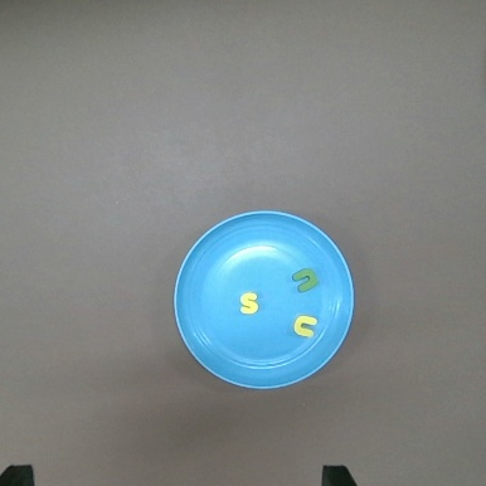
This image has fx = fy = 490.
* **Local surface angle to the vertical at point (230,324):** 89 degrees
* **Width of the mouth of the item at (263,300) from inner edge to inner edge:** 185 mm
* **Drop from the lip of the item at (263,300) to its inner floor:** 17 mm
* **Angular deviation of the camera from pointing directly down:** 3 degrees
